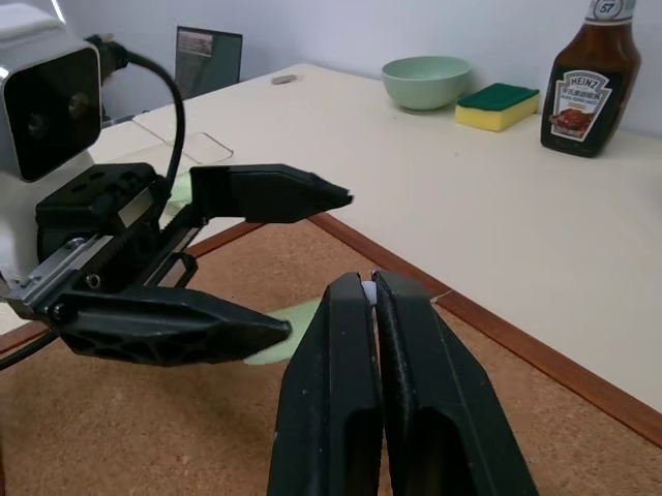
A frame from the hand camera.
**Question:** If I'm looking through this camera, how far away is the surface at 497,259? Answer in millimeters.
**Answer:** 326 millimeters

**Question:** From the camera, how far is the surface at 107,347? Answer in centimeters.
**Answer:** 13.0 centimeters

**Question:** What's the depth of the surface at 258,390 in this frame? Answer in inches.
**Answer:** 9.4 inches

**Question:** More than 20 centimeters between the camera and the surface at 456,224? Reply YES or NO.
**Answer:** YES

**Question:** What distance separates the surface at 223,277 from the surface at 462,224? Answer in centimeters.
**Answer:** 21.7 centimeters

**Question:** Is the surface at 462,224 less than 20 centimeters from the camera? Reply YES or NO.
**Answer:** NO

